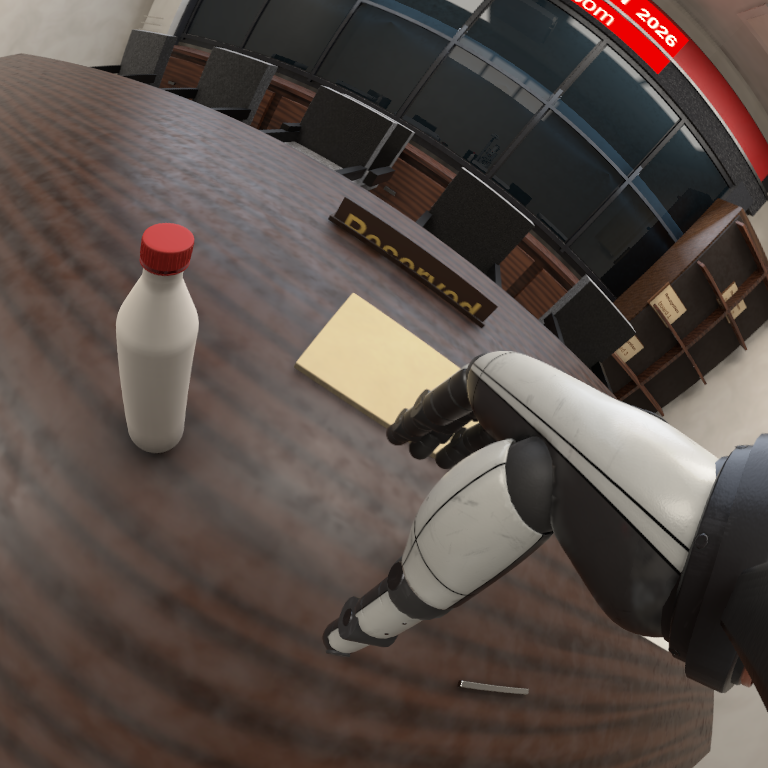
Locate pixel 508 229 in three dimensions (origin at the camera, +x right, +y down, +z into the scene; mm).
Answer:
(747, -927, 1840)

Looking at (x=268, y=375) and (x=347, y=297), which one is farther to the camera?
(x=347, y=297)

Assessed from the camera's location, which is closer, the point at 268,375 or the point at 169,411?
the point at 169,411

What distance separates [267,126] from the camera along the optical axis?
7.392 ft

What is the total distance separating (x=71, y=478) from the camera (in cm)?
23.4

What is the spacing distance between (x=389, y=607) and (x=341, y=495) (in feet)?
0.94

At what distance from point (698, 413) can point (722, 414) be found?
303 mm

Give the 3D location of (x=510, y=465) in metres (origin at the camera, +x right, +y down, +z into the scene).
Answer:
(0.038, 0.025, 0.098)

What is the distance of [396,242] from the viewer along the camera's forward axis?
81.3 cm

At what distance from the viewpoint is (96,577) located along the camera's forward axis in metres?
0.20

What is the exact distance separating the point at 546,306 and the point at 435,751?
2920 millimetres

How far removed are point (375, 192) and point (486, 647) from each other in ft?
9.14

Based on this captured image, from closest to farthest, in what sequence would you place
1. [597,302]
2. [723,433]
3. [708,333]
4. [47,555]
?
1. [47,555]
2. [597,302]
3. [723,433]
4. [708,333]

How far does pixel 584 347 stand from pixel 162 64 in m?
3.95

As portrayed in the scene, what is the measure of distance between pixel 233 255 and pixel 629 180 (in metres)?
3.37

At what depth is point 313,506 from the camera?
374 millimetres

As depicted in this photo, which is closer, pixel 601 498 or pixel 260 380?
pixel 601 498

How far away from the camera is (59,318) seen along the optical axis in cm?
30.2

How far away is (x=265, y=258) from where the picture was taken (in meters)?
0.59

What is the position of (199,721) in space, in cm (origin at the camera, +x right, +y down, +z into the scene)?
(-16.4, 30.1, 16.9)

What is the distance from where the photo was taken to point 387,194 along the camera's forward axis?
241.3cm

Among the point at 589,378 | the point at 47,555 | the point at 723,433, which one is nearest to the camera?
the point at 47,555

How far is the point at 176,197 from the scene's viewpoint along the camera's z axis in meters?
0.56
